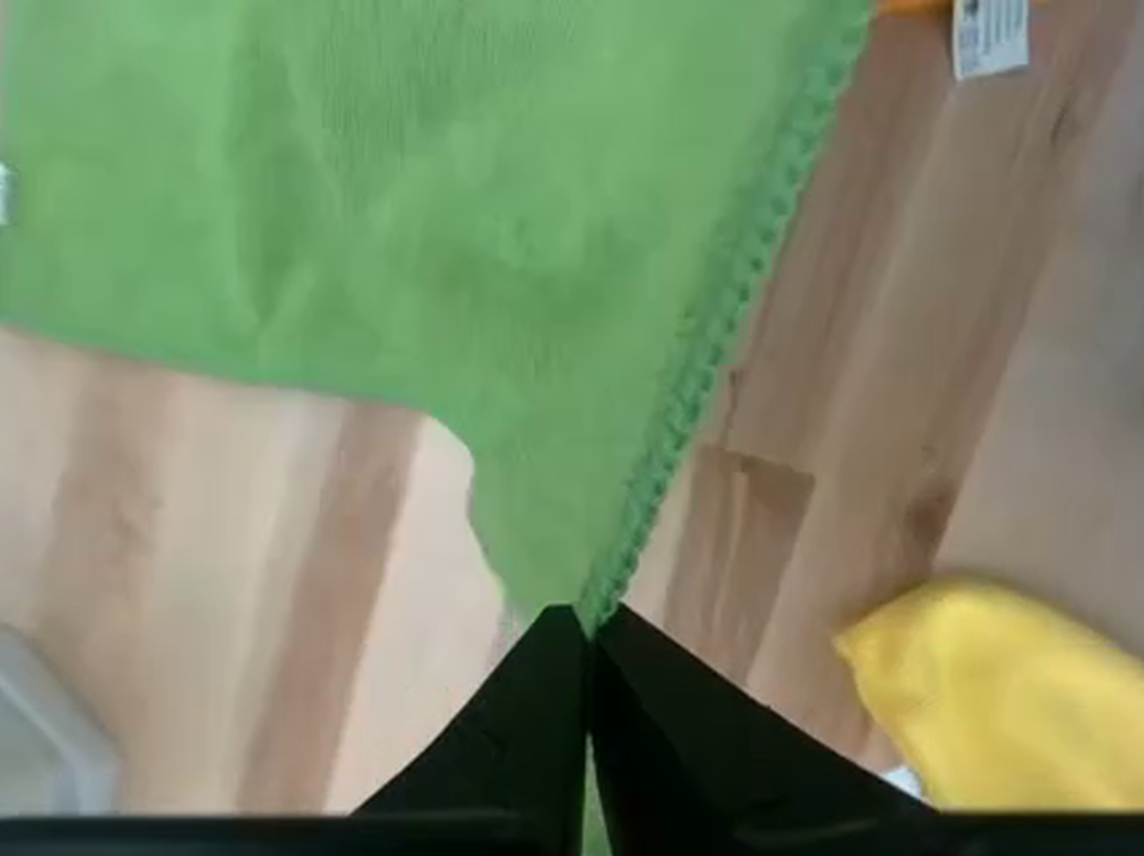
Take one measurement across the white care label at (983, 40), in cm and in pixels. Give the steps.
True span: about 2.1 cm
Edge pixels: (954, 40), (1027, 40)
Span in pixels = 1027 - 954 = 73 px
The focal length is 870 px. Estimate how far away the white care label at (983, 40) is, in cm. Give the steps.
Depth = focal length * true span / span in pixels = 870 * 2.1 / 73 = 25.0 cm
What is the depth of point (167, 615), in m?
0.324
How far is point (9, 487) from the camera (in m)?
0.328
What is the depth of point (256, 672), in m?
0.322
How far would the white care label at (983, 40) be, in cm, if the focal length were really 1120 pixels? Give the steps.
Depth = focal length * true span / span in pixels = 1120 * 2.1 / 73 = 32.2 cm
